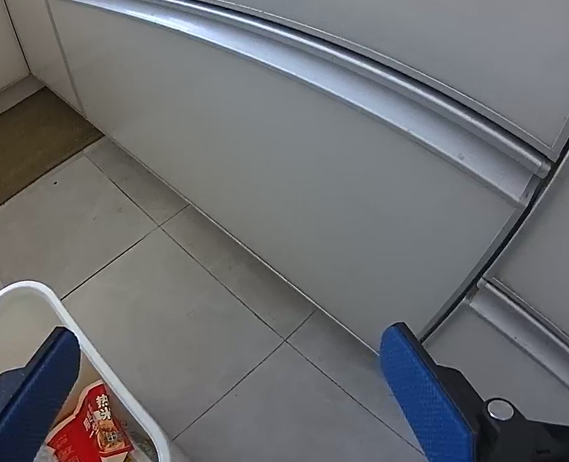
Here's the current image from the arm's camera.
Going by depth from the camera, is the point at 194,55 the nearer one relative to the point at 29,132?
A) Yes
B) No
A
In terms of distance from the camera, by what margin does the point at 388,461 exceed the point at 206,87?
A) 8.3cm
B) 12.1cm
A
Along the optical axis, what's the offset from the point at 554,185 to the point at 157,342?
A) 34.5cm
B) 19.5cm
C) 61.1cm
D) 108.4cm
A
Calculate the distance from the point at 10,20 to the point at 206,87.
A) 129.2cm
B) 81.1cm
B
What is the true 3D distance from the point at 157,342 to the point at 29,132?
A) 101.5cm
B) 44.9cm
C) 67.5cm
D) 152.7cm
C
